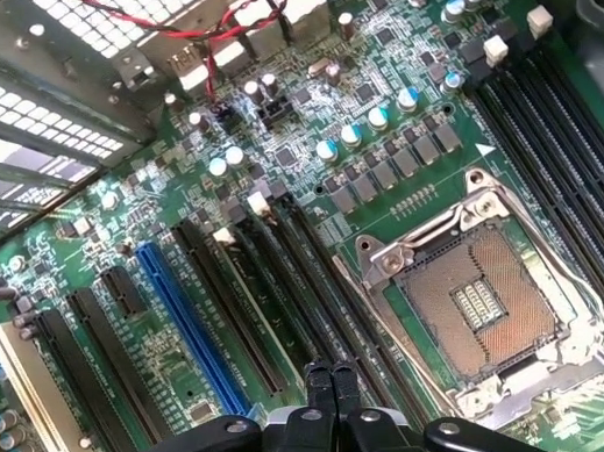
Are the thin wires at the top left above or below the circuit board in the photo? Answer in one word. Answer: Above
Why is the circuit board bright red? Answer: The circuit board is not red; it is green.
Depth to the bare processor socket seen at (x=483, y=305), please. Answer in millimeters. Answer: 197 mm
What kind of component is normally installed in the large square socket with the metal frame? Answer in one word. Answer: Processor
